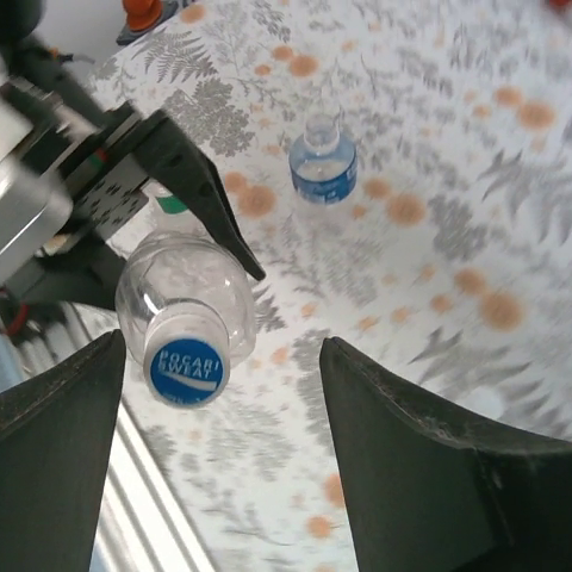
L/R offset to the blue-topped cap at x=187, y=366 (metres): 0.011 left
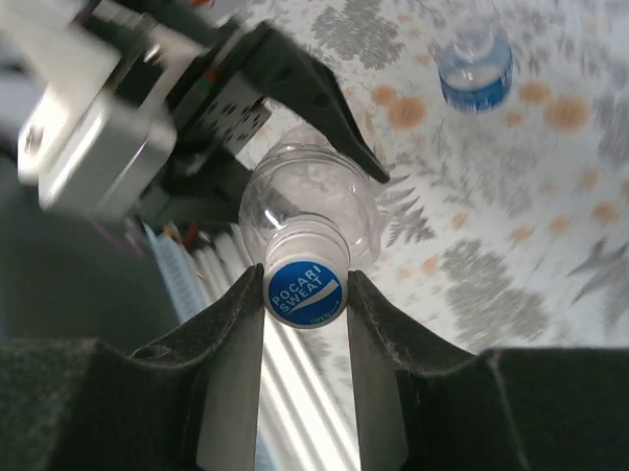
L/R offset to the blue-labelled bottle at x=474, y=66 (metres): 0.142 right
